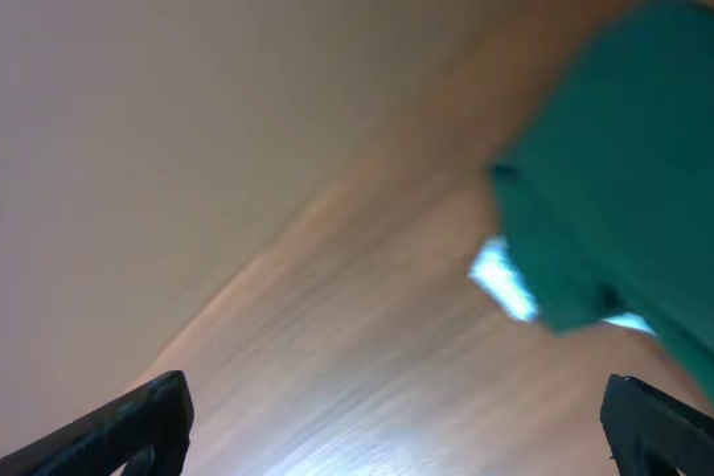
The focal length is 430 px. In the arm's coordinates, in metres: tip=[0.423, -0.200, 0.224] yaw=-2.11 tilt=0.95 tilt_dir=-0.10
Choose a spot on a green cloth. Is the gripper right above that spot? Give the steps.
Green cloth: pixel (665, 172)
Spot straight below the gripper: (592, 410)
Offset right in the image ~ 0.070 m
Offset up in the image ~ 0.125 m
Image right, in the arm's axes = (cos(yaw), sin(yaw)) = (cos(-2.11), sin(-2.11)) = (-0.513, -0.858)
Image up, in the arm's axes = (-sin(yaw), cos(yaw)) = (0.858, -0.513)
Move = offset right * image right + offset up * image up = 0.070 * (-0.513, -0.858) + 0.125 * (0.858, -0.513) = (0.071, -0.124) m
Target = tip + move = (0.423, -0.200) + (0.071, -0.124) = (0.494, -0.324) m
Length of the move = sqrt(0.071**2 + (-0.124)**2) = 0.143 m
Lined up (within 0.02 m)? 0.143 >= 0.02, so no
